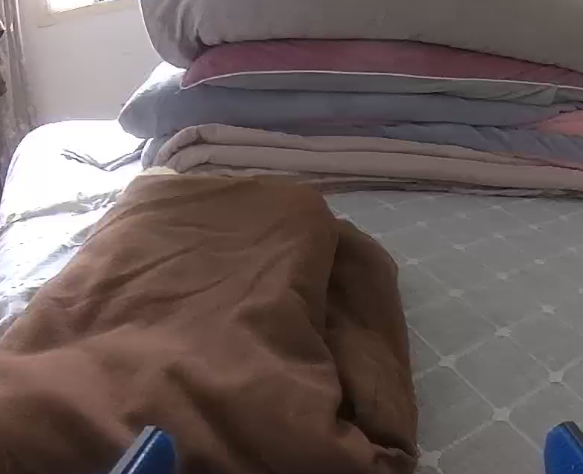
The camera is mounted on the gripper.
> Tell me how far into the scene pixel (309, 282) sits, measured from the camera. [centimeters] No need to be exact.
31 cm
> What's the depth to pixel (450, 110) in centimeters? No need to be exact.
72 cm
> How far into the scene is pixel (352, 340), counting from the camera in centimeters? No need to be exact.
28 cm
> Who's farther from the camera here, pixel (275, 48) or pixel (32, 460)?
pixel (275, 48)
